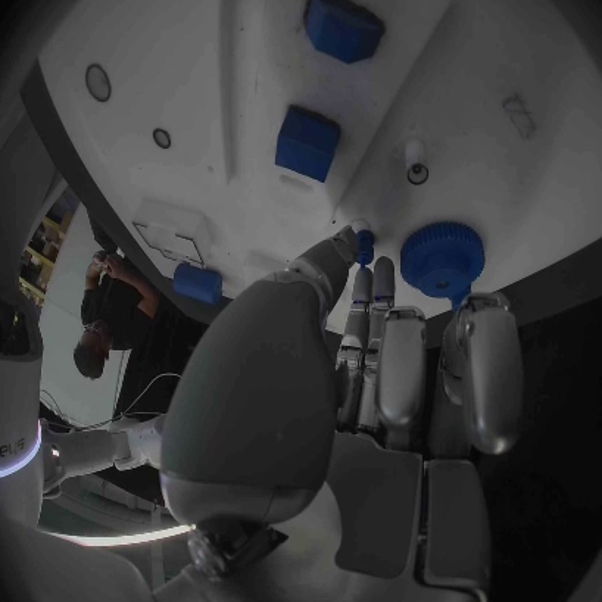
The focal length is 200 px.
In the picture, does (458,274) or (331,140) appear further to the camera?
(458,274)

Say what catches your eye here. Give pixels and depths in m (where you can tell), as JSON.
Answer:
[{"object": "small blue peg", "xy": [361, 242]}, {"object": "round blue gear", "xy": [439, 255], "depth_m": 0.106}, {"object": "board", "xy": [255, 49]}]

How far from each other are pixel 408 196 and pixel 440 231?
27 mm

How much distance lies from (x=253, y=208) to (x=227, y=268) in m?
0.12

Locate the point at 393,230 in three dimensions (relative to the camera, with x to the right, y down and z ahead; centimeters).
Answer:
(6.0, -3.8, 12.2)

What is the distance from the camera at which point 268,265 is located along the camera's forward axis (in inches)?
7.56

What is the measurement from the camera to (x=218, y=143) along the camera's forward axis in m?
0.09

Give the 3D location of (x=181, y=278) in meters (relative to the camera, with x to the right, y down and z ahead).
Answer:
(-0.157, -0.025, 0.241)

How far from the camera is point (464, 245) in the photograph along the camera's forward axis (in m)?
0.09

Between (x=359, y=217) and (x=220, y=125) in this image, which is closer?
(x=220, y=125)

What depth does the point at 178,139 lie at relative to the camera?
0.09m

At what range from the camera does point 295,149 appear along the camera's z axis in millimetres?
67

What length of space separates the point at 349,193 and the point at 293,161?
0.05m

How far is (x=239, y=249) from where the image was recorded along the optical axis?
195 mm

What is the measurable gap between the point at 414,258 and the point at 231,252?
6.68 inches

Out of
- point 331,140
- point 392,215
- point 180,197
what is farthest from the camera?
point 180,197

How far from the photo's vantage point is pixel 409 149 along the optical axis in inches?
2.77

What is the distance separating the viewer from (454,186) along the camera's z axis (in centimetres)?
8.0
